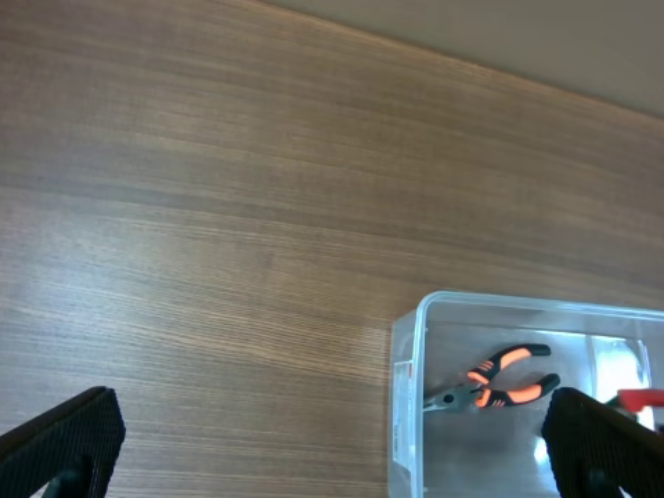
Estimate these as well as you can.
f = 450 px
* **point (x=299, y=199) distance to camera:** 44.8cm
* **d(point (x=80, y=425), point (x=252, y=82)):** 44.4cm
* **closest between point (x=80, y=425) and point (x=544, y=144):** point (x=80, y=425)
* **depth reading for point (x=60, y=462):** 7.6cm
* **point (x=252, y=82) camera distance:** 47.2cm
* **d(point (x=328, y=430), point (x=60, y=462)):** 34.6cm
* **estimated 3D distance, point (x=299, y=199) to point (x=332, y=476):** 25.6cm
